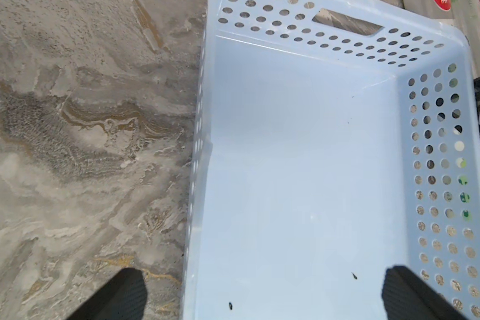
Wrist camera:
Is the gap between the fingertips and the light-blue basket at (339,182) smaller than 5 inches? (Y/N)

N.

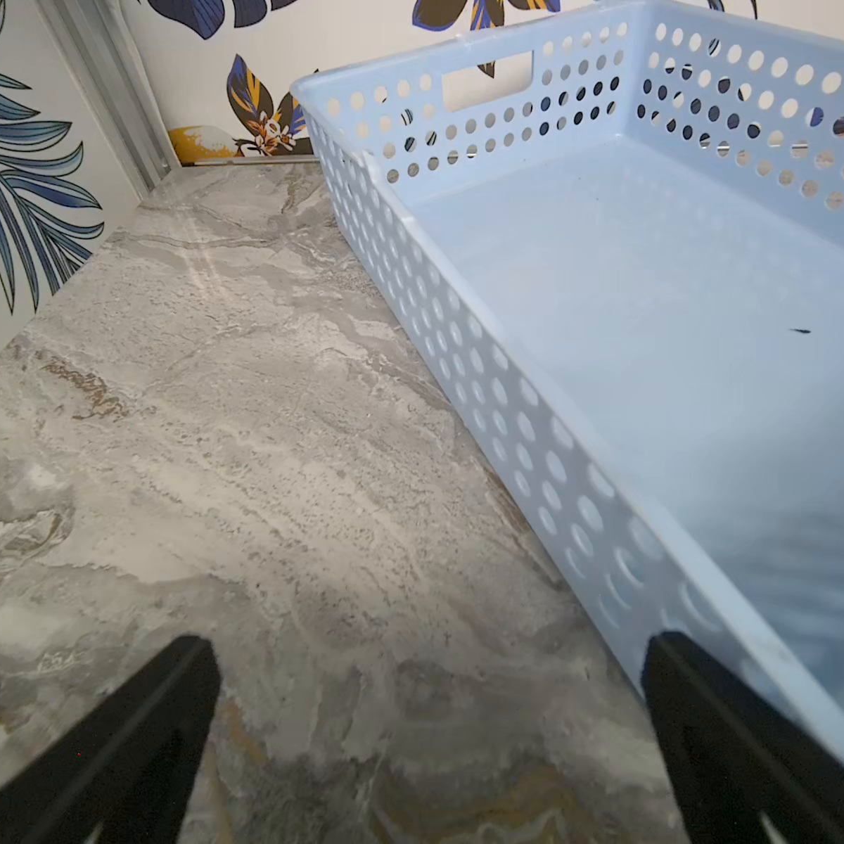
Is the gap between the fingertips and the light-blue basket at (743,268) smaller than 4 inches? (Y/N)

N.

